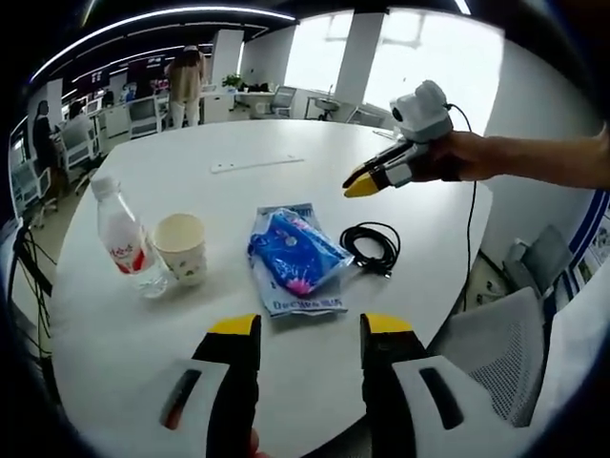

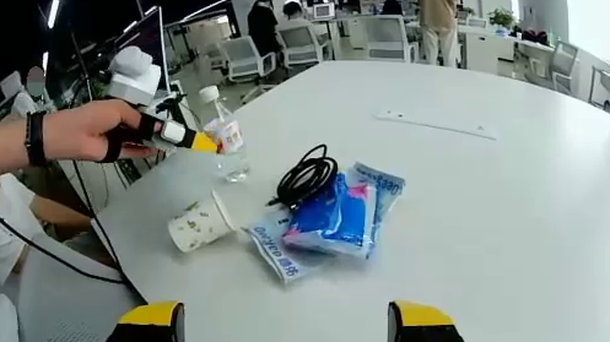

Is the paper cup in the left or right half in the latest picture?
Left
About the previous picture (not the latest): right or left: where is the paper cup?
Left
